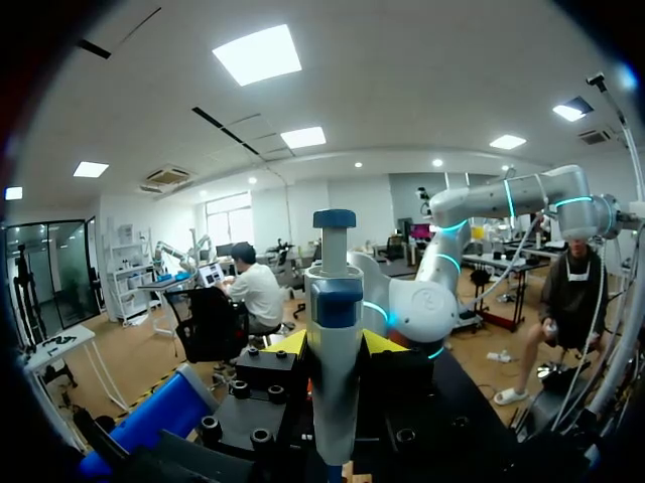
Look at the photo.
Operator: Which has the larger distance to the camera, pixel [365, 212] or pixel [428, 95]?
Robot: pixel [365, 212]
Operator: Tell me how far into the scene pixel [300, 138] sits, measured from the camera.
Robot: approximately 9.2 feet
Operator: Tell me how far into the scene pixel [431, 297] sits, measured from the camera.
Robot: approximately 0.9 feet
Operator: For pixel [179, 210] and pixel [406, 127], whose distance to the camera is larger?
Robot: pixel [179, 210]
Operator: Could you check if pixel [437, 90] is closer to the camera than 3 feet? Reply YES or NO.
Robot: NO
